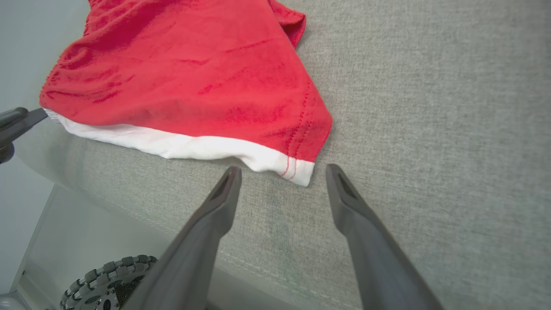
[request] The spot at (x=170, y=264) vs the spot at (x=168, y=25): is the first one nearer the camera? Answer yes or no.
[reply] yes
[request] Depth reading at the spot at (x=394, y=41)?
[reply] I'd say 11.0 cm.
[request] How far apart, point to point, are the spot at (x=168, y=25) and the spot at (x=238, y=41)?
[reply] Straight line: 9.4 cm.
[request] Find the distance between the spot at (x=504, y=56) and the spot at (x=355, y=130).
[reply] Estimated: 6.9 cm.
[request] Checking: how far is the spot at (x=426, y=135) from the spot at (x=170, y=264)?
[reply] Close to 11.1 cm.
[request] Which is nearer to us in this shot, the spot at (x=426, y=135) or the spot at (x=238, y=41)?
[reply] The spot at (x=426, y=135), it seems.
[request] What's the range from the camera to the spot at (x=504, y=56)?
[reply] Roughly 8.6 cm.
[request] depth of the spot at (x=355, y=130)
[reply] Roughly 10.9 cm from the viewpoint.
